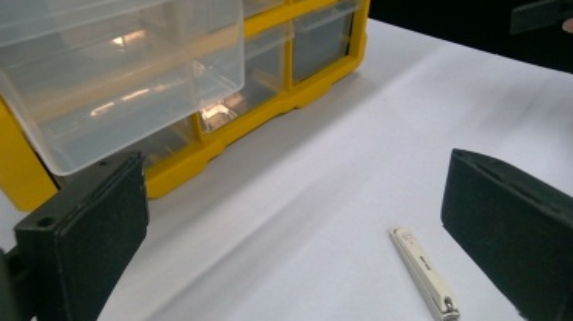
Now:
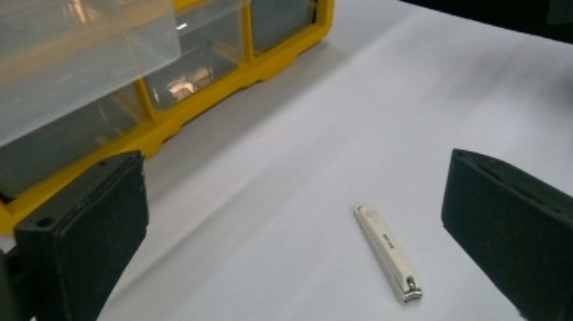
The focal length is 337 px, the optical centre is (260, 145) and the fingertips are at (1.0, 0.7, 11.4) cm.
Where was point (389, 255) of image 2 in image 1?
[427, 276]
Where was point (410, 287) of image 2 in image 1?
[447, 308]
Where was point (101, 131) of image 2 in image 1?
[153, 149]
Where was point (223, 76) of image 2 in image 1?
[263, 102]
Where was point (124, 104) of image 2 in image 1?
[175, 125]
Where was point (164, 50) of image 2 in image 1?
[230, 80]
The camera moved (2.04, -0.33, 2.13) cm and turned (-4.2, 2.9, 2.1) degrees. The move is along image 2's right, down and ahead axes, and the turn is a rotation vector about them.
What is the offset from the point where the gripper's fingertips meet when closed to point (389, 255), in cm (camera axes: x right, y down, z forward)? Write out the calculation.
Same point in image 1: (427, 276)
Lens distortion: small
With the camera's turn undone = (427, 276) rotated by (4.2, -2.9, -2.1) degrees = (407, 240)
Disparity in x = 407 - 389 = 18 px
Pixels from centre = 407 - 260 = 147 px
Depth = (focal length * move right - pixels from centre * move ahead) / disparity = (337 * 2.04 - 147 * 2.13) / 18 = (687.48 - 313.11) / 18 = 374.37 / 18 = 20.8 cm
Right of the camera ≈ 8.1 cm
Down from the camera ≈ 6.9 cm
From the fingertips = (right, down, depth) - fingertips = (8.1, 6.9, 20.8) - (1.0, 0.7, 11.4) = (7.1, 6.2, 9.4) cm
Between the fingers? no
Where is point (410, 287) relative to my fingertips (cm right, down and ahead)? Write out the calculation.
Same point in image 1: (447, 308)
Lens distortion: small
With the camera's turn undone = (447, 308) rotated by (4.2, -2.9, -2.1) degrees = (425, 269)
Disparity in y = 269 - 287 = -18 px
Pixels from centre = 269 - 145 = 124 px
Depth = (focal length * move down - pixels from centre * move ahead) / disparity = (337 * (-0.33) - 124 * 2.13) / (-18) = (-111.21 - 264.12) / (-18) = -375.33 / (-18) = 20.9 cm
Right of the camera = (x - centre x) * depth / focal length = (410 - 260) * 20.9 / 337 = 9.3 cm
Down from the camera = (y - centre y) * depth / focal length = (287 - 145) * 20.9 / 337 = 8.8 cm
From the fingertips = (right, down, depth) - fingertips = (9.3, 8.8, 20.9) - (1.0, 0.7, 11.4) = (8.3, 8.1, 9.5) cm
Between the fingers? no
